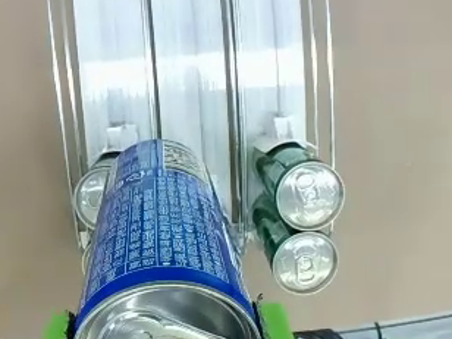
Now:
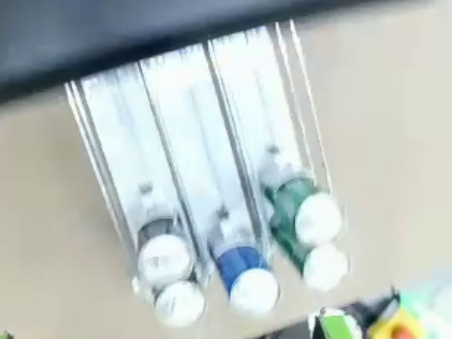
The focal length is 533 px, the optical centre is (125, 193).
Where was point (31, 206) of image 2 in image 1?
out of view
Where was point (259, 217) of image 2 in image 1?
[241, 194]
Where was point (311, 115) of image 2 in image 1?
[329, 89]
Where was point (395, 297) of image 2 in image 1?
out of view
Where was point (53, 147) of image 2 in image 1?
[24, 54]
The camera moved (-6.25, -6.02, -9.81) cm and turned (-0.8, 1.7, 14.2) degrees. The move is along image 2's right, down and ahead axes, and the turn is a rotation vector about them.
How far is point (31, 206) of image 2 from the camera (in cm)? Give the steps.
In image 1: out of view, so can't triangulate
Depth ≈ 61.1 cm
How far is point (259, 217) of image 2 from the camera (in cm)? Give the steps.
In image 1: (241, 194)
Lens distortion: small
With the camera's turn undone = (241, 194) rotated by (0.8, -1.7, -14.2) degrees = (221, 160)
Disparity in y = 160 - 217 = -57 px
Pixels from centre = 160 - 193 = -33 px
Depth = (focal length × move down - pixels from centre × move ahead) / disparity = (533 × (-6.02) - (-33) × (-9.81)) / (-57) = (-3208.66 - 323.73) / (-57) = -3532.39 / (-57) = 62.0 cm
